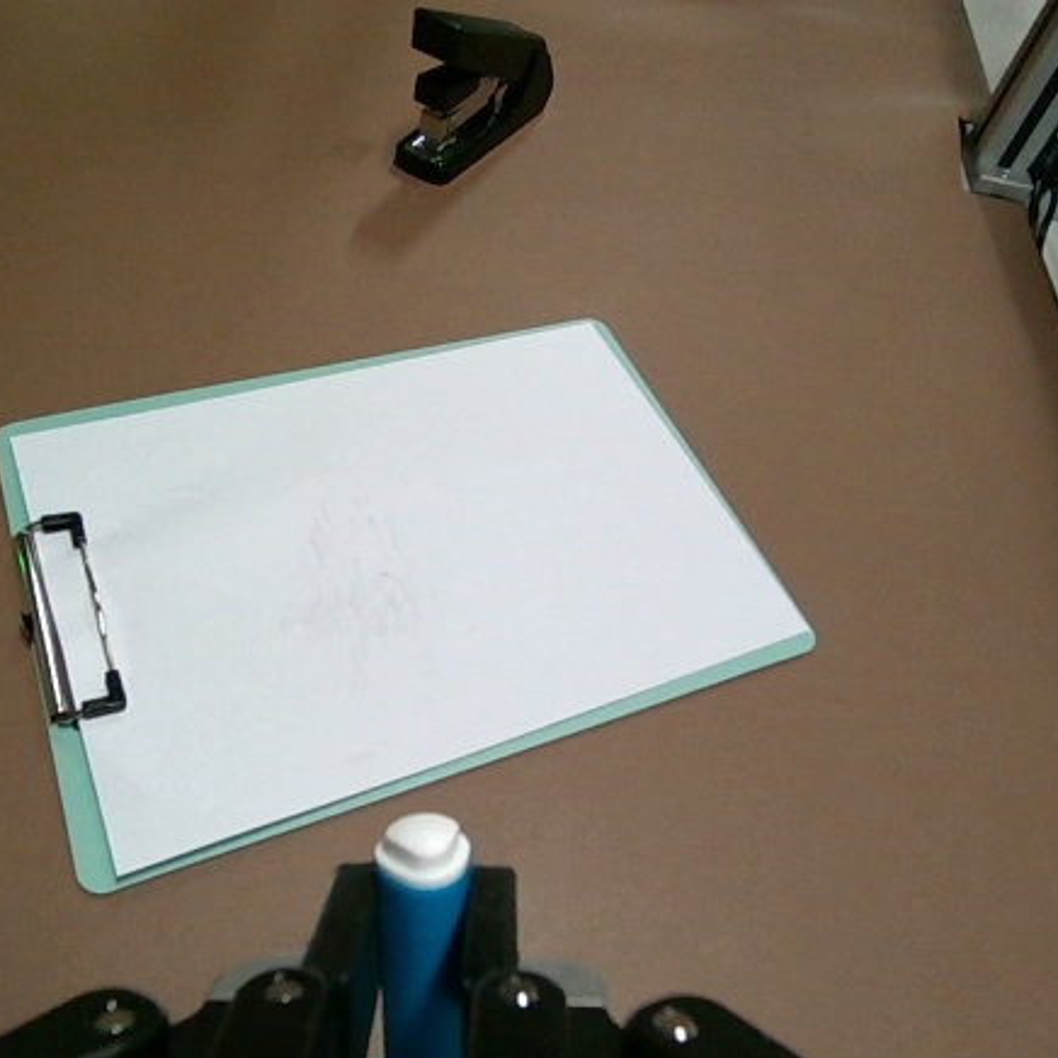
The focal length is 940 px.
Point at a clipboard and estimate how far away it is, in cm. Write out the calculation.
Location: (348, 583)
Endpoints: (39, 665), (685, 446)
Size in the image = √((685 - 39)² + (665 - 446)²) = 682 px
Physical size ≈ 30.7 cm
Depth = focal length · physical size / size in the image = 940 · 30.7 / 682 = 42.3 cm
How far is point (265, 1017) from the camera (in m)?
0.113
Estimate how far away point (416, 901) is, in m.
0.142
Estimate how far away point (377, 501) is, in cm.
42.1
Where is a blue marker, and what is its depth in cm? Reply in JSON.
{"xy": [423, 855], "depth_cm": 14.2}
